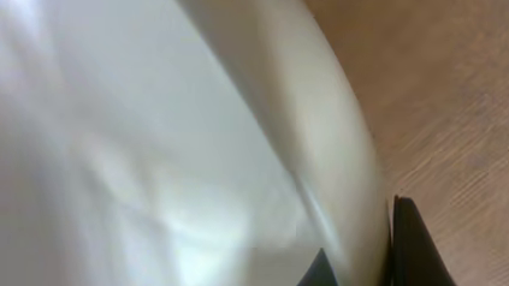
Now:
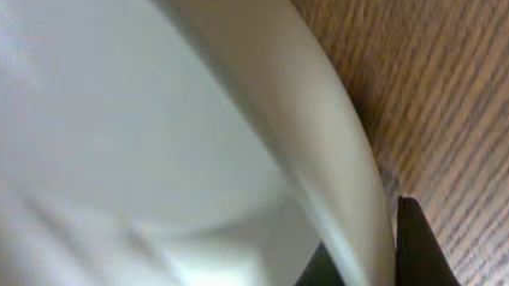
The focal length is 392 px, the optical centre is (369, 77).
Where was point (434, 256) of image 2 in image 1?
on the gripper
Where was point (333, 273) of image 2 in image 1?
on the gripper
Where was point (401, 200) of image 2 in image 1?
on the gripper
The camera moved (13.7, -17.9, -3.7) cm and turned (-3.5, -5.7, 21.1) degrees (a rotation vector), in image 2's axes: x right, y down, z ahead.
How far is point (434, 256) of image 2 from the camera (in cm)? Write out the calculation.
Same point in image 1: it moves with the camera, so can't triangulate
Estimated depth ~ 6.6 cm
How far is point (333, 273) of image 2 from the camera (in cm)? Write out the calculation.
Same point in image 1: it moves with the camera, so can't triangulate
Estimated depth ~ 6.1 cm
